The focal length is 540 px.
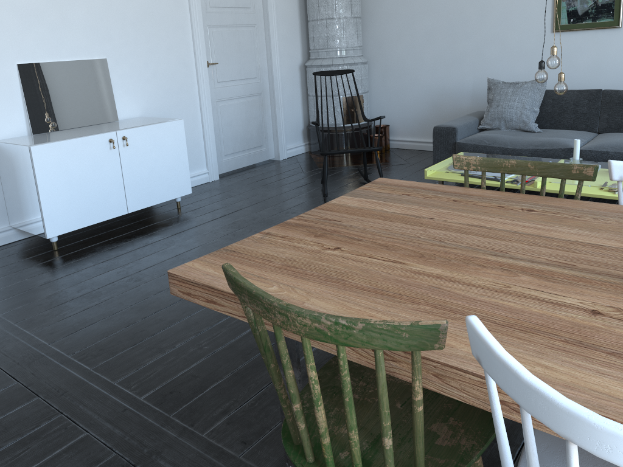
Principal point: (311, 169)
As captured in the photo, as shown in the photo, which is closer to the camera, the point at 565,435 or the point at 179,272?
the point at 565,435

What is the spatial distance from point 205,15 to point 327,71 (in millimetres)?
1303

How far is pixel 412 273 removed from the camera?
4.00ft

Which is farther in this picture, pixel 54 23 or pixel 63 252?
pixel 54 23

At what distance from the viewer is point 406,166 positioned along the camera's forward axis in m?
5.38

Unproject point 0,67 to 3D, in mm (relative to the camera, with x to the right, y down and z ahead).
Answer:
(-2139, -701, 3683)

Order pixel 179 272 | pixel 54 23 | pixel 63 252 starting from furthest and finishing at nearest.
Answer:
1. pixel 54 23
2. pixel 63 252
3. pixel 179 272

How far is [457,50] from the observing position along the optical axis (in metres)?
5.61

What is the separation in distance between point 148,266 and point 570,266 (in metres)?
2.59

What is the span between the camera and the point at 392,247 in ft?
4.54

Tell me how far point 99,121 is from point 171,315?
2.21m

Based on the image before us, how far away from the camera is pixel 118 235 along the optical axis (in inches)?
151

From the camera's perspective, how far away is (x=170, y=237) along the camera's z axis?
12.2 feet

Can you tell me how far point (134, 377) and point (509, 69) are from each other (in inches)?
179

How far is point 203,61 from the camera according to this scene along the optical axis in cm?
504

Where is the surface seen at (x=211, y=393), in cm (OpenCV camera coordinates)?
(-37, 83, 199)

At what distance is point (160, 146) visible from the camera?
4.11m

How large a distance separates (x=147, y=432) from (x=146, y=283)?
1271 millimetres

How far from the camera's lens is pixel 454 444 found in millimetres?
1065

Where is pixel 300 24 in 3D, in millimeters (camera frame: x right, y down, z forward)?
(-122, -1672, 6147)

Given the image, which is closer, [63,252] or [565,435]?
[565,435]

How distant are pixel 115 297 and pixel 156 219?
4.40 feet

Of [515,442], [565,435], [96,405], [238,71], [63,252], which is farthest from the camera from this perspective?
[238,71]
